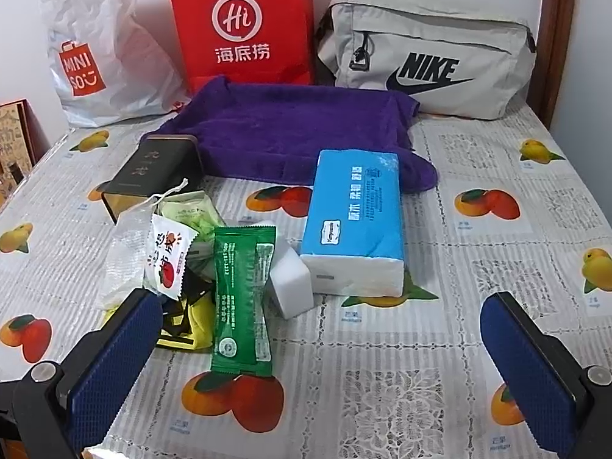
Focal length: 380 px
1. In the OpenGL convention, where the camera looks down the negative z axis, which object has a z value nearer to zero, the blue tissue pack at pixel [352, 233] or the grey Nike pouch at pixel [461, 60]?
The blue tissue pack
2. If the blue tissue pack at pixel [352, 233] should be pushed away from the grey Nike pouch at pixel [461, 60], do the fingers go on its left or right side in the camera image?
Right
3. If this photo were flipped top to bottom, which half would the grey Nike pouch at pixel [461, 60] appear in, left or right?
Right
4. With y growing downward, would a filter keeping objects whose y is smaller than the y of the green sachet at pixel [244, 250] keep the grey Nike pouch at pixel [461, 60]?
Yes
